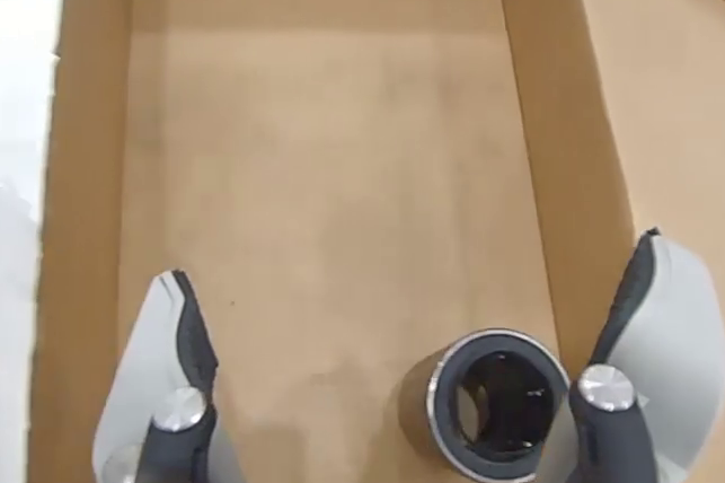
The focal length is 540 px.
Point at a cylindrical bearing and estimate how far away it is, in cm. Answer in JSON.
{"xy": [480, 405], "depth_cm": 23.0}
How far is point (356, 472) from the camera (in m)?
0.24
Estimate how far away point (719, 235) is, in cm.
24.5
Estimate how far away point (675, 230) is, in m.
0.23
